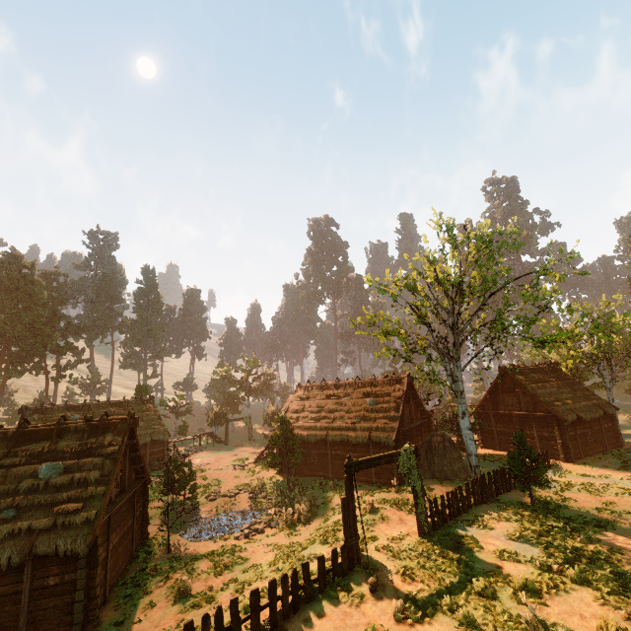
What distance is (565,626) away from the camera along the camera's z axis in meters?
8.05

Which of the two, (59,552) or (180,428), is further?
(180,428)

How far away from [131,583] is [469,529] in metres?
16.1

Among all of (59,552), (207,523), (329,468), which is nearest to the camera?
(59,552)

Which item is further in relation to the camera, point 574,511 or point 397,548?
point 574,511

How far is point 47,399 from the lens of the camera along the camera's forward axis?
54.7 meters

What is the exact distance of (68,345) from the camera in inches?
2178

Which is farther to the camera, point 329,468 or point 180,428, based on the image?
point 180,428

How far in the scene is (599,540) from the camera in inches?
473

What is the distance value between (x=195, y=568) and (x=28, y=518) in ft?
25.2

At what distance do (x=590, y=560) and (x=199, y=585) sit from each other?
15.4 m

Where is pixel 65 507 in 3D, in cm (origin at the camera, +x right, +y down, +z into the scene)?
(-1065, 817, 1345)

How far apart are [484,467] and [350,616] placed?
21094 mm

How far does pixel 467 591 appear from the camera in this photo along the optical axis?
973cm

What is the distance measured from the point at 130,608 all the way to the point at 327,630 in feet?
33.0

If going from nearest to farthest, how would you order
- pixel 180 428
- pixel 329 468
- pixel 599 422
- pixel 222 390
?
pixel 329 468 → pixel 599 422 → pixel 180 428 → pixel 222 390

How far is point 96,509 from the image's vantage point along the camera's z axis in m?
13.7

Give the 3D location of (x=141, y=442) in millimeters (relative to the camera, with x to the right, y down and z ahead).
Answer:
(-18994, 13829, 34438)

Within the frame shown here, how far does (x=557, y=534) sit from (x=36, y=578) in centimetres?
2081

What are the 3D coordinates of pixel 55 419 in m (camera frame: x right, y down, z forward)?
(-25.78, 10.32, 31.31)

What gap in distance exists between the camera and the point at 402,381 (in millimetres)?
27391

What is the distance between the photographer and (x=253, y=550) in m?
17.5

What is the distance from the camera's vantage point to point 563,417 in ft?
84.3
